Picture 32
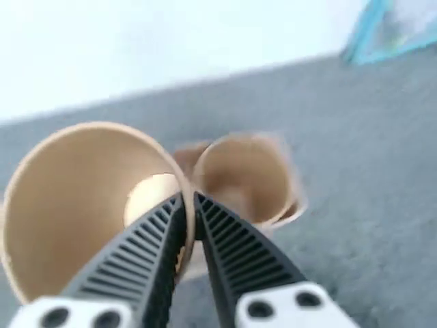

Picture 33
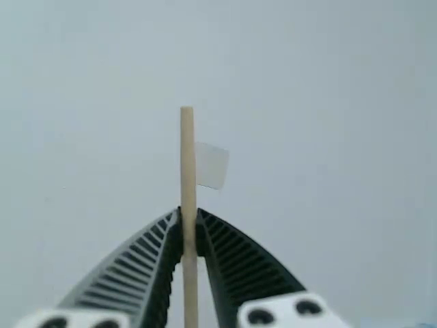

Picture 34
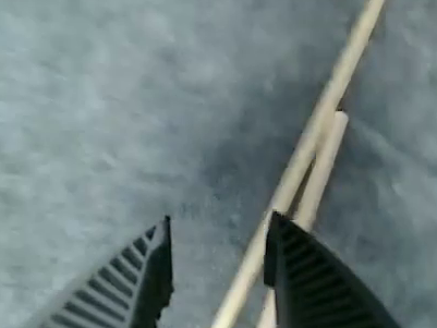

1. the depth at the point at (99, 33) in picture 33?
37.2 cm
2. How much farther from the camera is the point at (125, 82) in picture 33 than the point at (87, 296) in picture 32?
30.8 cm
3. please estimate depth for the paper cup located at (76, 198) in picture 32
16.6 cm
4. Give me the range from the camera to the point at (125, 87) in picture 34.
17.3 cm
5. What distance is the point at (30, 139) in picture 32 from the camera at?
39.9 cm
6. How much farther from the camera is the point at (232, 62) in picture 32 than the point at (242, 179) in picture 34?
30.9 cm
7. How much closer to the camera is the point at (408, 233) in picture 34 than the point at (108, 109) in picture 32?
27.0 cm
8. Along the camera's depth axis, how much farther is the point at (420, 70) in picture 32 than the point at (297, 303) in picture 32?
43.1 cm
